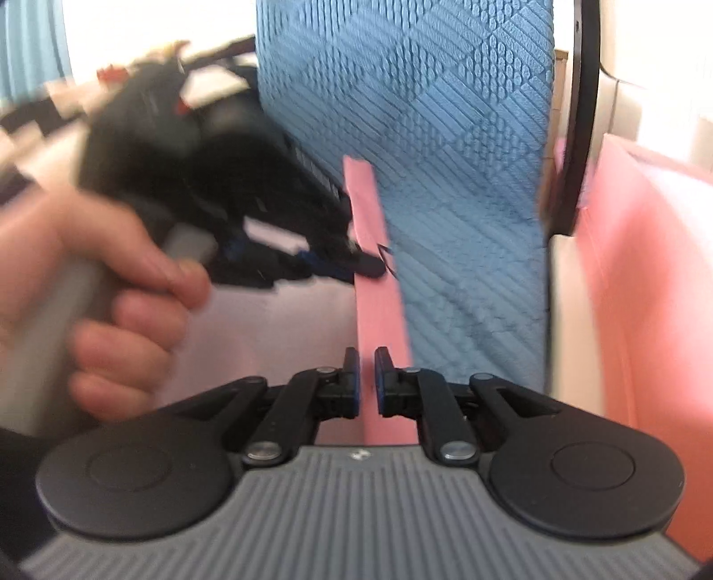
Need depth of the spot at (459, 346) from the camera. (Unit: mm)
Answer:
212
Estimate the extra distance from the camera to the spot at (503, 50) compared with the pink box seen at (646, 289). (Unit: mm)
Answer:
110
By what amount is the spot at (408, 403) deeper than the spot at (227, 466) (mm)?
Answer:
41
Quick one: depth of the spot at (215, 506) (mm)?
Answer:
38
